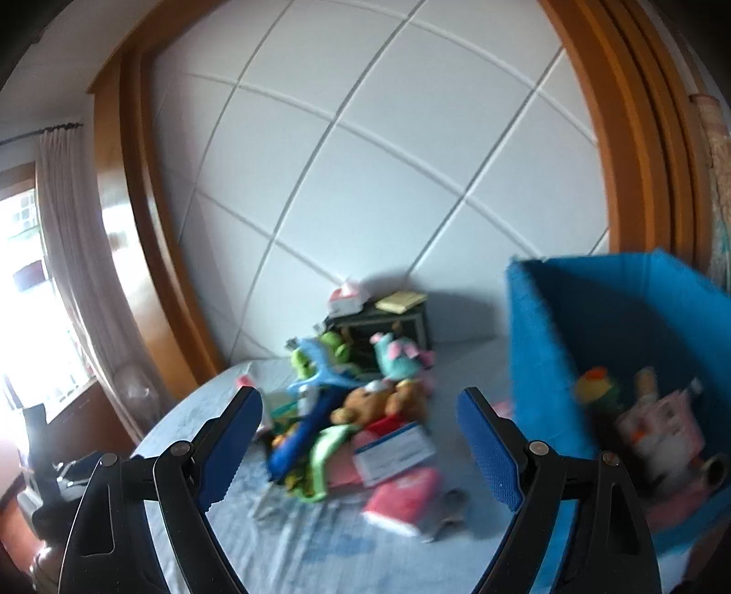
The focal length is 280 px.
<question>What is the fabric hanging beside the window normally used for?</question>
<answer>It is a curtain, normally used to block light and provide privacy.</answer>
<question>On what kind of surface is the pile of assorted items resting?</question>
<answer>A flat surface with a pale blue-grey covering.</answer>
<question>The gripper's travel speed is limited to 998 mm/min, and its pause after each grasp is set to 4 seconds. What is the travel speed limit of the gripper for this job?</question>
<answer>998 mm/min</answer>
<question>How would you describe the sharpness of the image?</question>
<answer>The image is noticeably soft and blurred, particularly around the smaller objects.</answer>
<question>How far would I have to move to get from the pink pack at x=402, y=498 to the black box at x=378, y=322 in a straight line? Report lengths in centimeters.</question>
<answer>approximately 45.2 cm</answer>
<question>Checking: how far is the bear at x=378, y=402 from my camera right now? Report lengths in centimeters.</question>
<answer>approximately 55.7 cm</answer>
